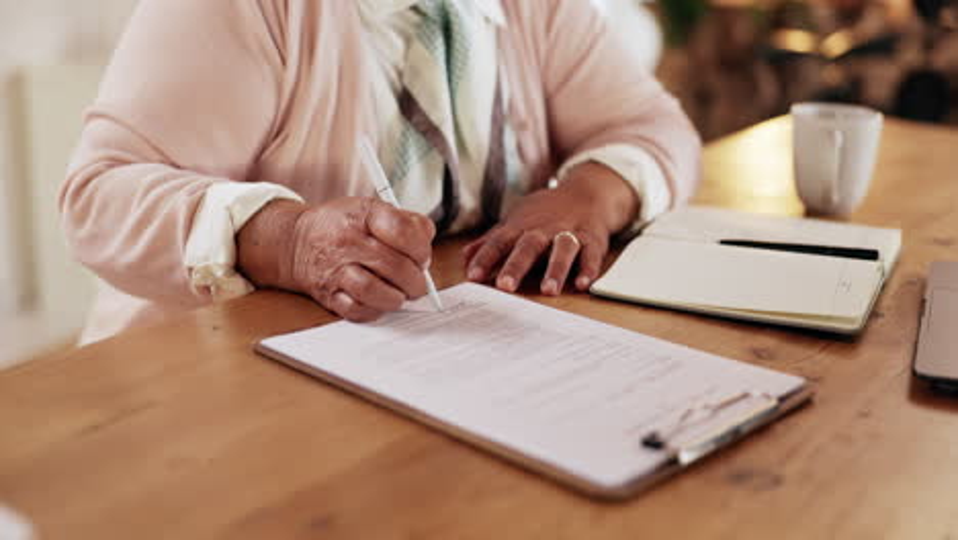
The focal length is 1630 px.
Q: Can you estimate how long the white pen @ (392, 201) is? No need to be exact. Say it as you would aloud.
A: fifteen centimetres
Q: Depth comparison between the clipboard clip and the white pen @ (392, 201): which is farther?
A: the white pen
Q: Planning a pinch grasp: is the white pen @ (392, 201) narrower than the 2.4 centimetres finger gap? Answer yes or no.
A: yes
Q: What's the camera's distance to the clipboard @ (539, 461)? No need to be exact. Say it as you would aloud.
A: ninety-nine centimetres
